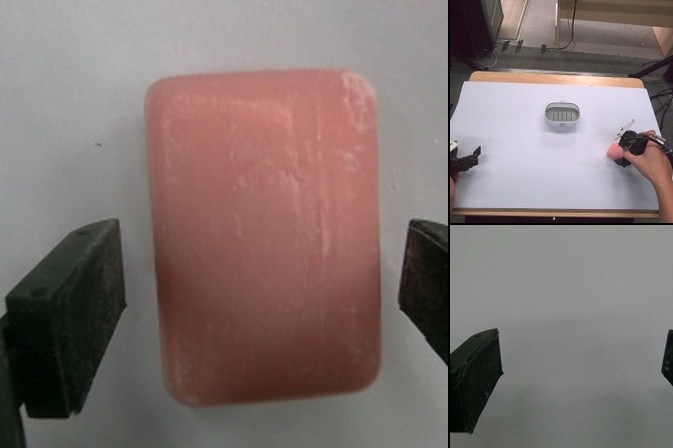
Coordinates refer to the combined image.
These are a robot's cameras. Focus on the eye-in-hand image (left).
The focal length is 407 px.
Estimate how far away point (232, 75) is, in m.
0.09
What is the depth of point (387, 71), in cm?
11.5
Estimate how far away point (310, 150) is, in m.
0.09
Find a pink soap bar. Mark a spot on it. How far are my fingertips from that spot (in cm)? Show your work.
Where the fingertips would meet: pixel (262, 247), depth ≈ 11.2 cm
Pink soap bar: pixel (265, 232), depth ≈ 8.9 cm
Forward = object depth - fingertip depth = 8.9 - 11.2 = -2.3 cm
Right of the fingertips ≈ -0.1 cm
Down from the fingertips ≈ -0.5 cm
Total distance = sqrt(forward^2 + right^2 + down^2) = sqrt((-2.3)^2 + (-0.1)^2 + (-0.5)^2) = 2.4 cm
